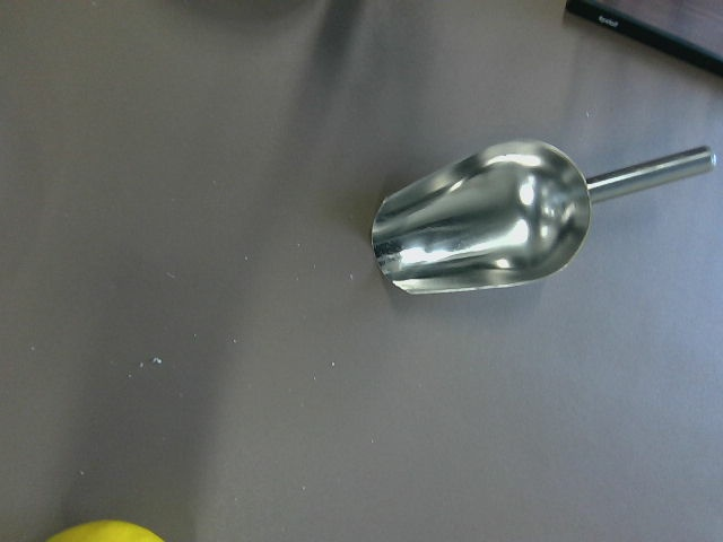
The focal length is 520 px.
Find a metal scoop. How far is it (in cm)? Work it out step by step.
Position in the image: (501, 219)
Endpoints: (515, 142), (569, 260)
Size in the image = sqrt((569 - 515)**2 + (260 - 142)**2) = 130 px
Physical size ~ 8.9 cm
Distance from the camera = focal length * physical size / size in the image = 520 * 8.9 / 130 = 35.6 cm
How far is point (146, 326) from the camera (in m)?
0.353
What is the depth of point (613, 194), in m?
0.360
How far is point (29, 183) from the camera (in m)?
0.346
